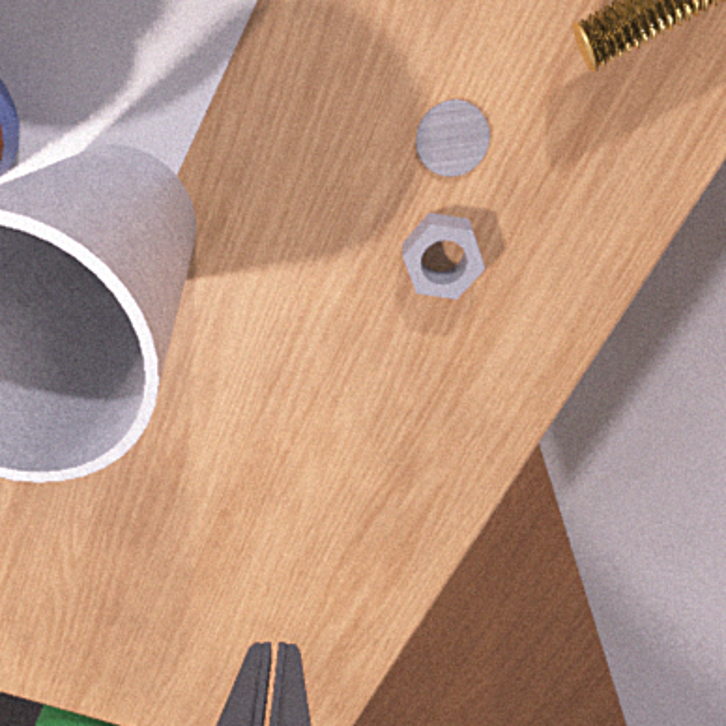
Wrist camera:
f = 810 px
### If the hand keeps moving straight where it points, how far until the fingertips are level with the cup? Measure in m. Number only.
0.155

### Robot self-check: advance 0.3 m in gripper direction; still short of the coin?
no

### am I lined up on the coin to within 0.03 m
no

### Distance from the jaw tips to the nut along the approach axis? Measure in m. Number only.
0.191

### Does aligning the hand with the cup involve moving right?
no

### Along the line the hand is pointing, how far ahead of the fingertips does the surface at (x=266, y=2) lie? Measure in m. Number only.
0.202

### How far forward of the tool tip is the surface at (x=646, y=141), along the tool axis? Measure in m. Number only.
0.199

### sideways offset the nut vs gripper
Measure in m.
right 0.046

